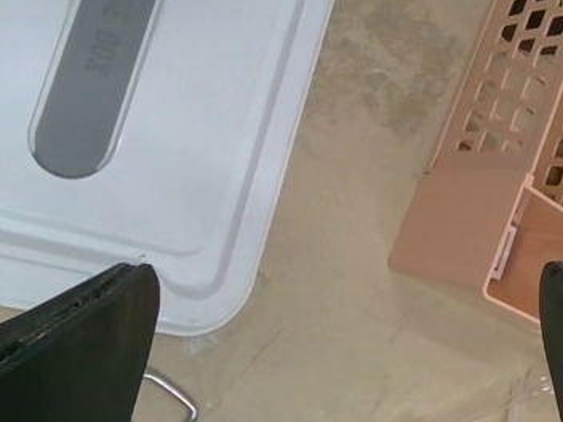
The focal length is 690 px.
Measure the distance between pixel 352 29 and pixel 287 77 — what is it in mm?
60

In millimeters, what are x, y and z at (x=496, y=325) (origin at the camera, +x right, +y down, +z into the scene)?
(148, 79, 462)

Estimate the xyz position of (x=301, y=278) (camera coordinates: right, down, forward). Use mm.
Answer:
(13, 38, 395)

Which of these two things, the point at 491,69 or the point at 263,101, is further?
the point at 491,69

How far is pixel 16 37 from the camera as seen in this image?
0.310m

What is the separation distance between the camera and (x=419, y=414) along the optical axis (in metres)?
0.441

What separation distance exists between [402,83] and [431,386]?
0.194 m

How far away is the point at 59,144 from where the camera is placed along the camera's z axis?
1.056 feet

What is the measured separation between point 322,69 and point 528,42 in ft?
0.417

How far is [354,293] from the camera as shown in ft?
1.351

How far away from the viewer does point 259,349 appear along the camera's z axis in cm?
38.8

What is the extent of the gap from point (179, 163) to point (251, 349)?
0.366 feet

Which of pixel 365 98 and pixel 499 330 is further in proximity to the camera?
pixel 499 330

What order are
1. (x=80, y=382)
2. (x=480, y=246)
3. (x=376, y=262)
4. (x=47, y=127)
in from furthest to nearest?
(x=376, y=262), (x=480, y=246), (x=47, y=127), (x=80, y=382)

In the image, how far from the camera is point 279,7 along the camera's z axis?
36.0 cm

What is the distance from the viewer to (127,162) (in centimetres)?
33.5

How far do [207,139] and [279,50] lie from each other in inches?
2.42

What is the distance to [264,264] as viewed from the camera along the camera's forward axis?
385mm

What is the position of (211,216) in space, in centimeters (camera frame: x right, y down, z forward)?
(-3.3, 0.2, 35.7)

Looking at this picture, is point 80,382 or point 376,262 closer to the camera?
point 80,382

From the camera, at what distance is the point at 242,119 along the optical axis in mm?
357

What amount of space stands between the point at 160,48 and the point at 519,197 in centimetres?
19.4

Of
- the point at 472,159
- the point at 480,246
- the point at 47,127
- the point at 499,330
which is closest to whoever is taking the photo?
the point at 47,127
